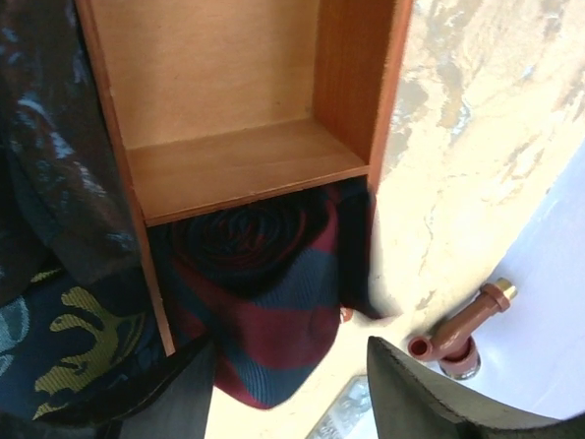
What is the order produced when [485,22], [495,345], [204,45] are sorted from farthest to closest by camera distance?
[495,345] → [485,22] → [204,45]

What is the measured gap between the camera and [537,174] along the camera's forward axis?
12.15 inches

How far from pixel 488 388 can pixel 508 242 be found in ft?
0.47

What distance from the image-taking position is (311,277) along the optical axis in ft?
0.43

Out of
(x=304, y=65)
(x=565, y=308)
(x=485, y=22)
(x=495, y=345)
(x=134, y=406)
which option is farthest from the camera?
(x=495, y=345)

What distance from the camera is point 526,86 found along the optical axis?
0.25 metres

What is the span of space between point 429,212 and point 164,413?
0.729 ft

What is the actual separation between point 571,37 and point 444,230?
0.440 ft

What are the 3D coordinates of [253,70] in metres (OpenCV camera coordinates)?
(-0.015, -0.057, 0.164)

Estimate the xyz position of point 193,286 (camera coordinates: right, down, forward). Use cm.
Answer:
(-3.0, 2.0, 12.9)

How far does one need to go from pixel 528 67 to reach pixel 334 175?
0.525 ft

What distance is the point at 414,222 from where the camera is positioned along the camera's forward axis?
10.75 inches

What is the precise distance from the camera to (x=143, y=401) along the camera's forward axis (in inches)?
3.14

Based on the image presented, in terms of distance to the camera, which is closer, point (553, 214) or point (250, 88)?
point (250, 88)

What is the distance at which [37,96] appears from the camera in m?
0.06

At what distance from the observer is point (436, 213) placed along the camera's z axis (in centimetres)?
27.8

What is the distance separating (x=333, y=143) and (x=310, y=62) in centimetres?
3.4

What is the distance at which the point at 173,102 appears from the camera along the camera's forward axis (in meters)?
0.16

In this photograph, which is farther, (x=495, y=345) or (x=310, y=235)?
(x=495, y=345)

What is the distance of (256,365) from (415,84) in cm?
15.3

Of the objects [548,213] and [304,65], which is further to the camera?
[548,213]

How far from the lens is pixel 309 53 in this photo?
0.557 ft

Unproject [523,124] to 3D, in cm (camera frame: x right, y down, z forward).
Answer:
(14.5, -5.9, 26.6)
